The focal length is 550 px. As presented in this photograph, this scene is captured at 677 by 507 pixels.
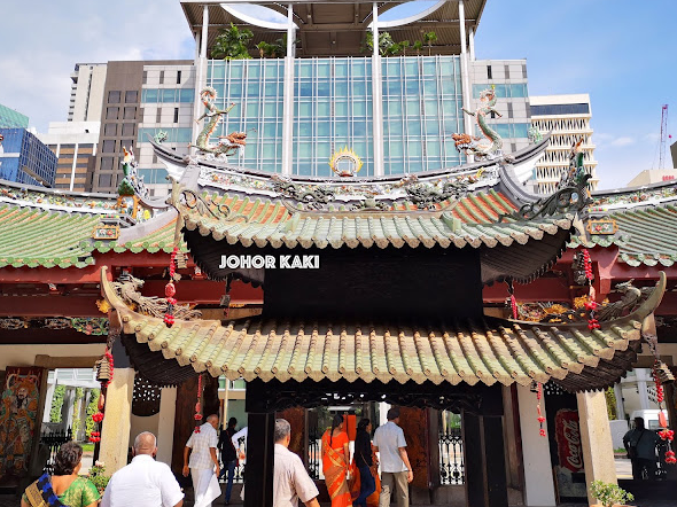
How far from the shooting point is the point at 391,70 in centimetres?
4504

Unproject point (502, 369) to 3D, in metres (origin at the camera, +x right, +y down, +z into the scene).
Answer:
(1.38, 0.98, 4.66)

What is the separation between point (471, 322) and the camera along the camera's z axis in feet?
18.5

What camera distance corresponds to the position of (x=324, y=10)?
45784mm

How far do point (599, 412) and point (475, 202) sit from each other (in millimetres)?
5276

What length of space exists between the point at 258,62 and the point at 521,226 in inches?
1714

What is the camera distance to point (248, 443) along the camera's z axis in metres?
5.36

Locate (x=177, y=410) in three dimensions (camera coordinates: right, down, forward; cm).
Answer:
(-352, 341, 1187)

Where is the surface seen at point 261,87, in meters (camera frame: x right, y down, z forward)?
(-6.34, -13.56, 44.60)

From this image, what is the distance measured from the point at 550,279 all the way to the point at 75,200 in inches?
399

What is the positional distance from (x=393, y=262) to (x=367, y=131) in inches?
1542

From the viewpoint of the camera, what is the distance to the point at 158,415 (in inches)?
475

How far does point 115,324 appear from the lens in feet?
15.4

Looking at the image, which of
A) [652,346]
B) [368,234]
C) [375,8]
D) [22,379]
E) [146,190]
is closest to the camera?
[652,346]

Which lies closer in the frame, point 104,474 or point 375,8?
point 104,474

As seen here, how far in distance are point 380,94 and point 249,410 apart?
4164 centimetres

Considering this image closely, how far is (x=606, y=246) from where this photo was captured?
7.97 m

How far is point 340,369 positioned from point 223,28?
161 ft

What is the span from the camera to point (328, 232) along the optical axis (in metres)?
5.66

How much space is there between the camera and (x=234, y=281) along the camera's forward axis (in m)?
9.41

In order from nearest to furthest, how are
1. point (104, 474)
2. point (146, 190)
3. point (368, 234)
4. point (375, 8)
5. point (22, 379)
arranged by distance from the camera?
point (368, 234) → point (104, 474) → point (146, 190) → point (22, 379) → point (375, 8)

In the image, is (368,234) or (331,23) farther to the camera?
(331,23)

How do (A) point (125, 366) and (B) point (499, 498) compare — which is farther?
(A) point (125, 366)
